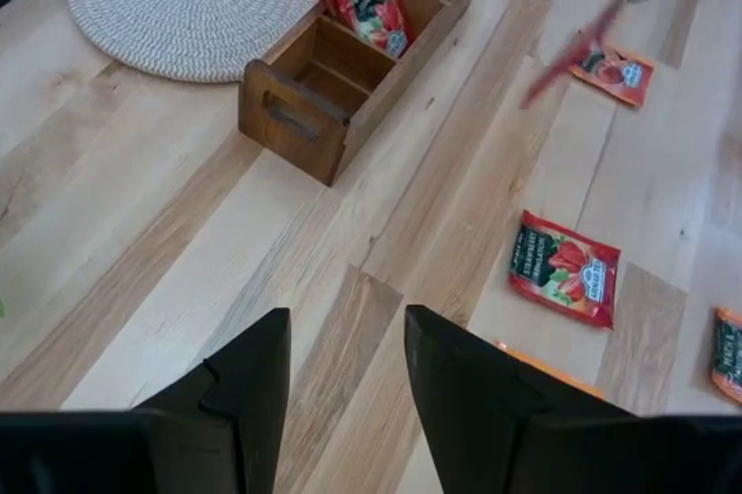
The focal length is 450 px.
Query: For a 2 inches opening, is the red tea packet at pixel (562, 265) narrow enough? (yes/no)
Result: no
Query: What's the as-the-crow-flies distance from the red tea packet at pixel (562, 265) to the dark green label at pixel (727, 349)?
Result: 4.8 inches
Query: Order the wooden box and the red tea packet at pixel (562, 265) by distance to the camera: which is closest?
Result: the wooden box
